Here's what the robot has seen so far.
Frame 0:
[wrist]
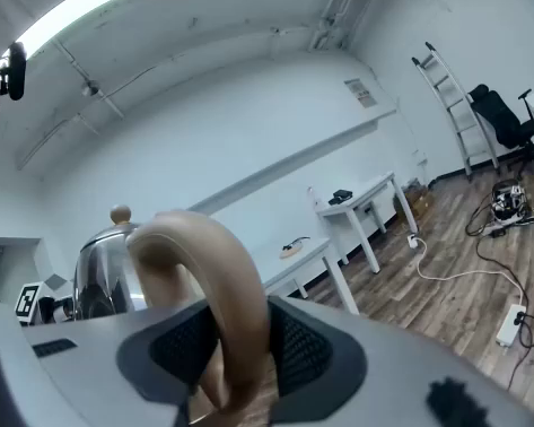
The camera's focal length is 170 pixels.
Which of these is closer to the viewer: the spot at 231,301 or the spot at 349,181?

The spot at 231,301.

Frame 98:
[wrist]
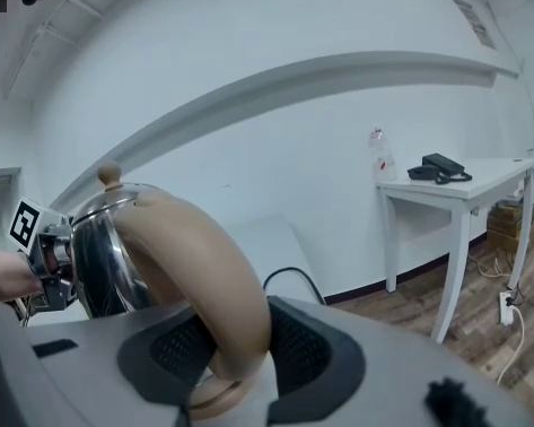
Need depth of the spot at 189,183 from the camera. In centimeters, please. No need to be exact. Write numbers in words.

Ninety-five centimetres.

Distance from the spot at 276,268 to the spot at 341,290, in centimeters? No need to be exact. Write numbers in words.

Ninety-four centimetres.

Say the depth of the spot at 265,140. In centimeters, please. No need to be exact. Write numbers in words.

Eighty-nine centimetres.

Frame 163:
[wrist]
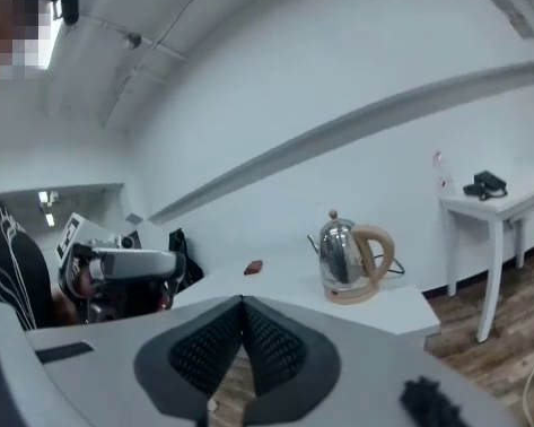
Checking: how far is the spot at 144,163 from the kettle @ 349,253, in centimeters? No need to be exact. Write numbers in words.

Two hundred forty-nine centimetres.

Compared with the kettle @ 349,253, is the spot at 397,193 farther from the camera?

Yes.

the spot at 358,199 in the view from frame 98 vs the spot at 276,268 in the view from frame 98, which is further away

The spot at 358,199 in the view from frame 98.

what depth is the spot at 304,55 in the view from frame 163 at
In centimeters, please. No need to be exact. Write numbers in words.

Ninety-six centimetres.

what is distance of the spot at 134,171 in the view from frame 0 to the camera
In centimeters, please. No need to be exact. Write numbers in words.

One hundred forty-eight centimetres.

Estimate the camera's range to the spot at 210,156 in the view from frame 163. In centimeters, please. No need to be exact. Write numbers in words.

One hundred forty-three centimetres.

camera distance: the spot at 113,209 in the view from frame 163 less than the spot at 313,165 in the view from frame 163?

No.

